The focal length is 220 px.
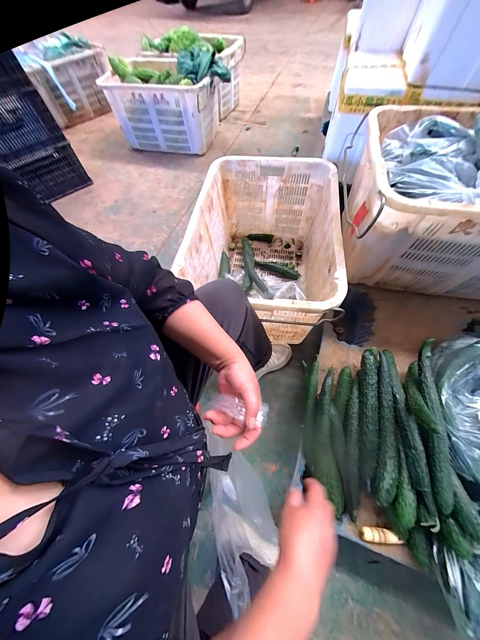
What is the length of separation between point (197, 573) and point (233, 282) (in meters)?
0.760

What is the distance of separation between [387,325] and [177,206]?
3.953ft

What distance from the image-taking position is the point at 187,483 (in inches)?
8.08

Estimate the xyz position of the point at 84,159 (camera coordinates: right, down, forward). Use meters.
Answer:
(-1.020, -1.058, 1.452)

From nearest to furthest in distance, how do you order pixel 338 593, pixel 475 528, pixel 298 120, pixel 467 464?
pixel 475 528 → pixel 467 464 → pixel 338 593 → pixel 298 120

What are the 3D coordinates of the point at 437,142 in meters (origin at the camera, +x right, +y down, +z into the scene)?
(0.558, -0.501, 0.624)

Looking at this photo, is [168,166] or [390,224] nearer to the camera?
[390,224]

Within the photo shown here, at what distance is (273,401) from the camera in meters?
0.772

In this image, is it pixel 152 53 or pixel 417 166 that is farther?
pixel 152 53

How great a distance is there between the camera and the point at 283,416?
74.3 centimetres

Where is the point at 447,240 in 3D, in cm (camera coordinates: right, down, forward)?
(52.9, -20.4, 56.4)

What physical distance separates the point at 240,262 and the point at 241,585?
1008mm

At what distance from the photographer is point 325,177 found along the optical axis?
0.842 m

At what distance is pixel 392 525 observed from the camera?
50.2 cm

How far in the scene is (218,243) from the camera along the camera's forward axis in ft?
3.288

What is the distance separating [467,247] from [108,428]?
33.09 inches

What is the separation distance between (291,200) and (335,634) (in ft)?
4.478

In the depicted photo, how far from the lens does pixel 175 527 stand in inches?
6.86

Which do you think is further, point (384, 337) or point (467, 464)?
point (384, 337)

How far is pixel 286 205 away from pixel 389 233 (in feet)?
1.791

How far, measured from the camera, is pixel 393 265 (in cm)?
68.1

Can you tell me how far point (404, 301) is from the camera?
0.788m

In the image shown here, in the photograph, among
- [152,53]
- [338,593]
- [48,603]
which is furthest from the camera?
[152,53]
